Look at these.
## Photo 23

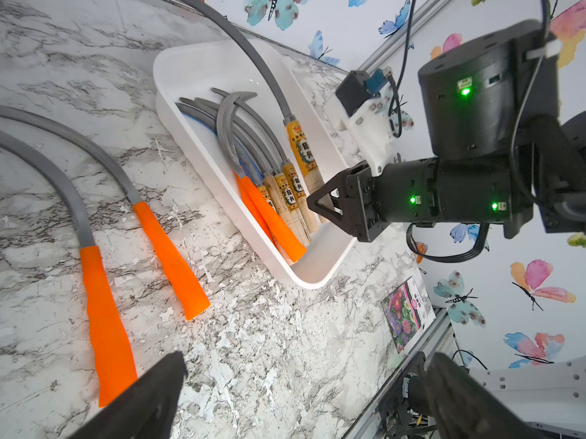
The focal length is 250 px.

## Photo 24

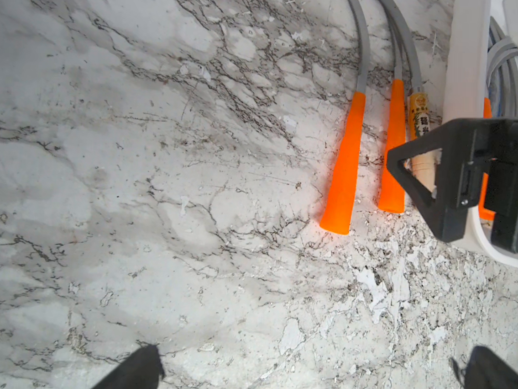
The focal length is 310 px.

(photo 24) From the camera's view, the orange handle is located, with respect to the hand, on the right.
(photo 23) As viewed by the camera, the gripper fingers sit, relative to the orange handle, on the right.
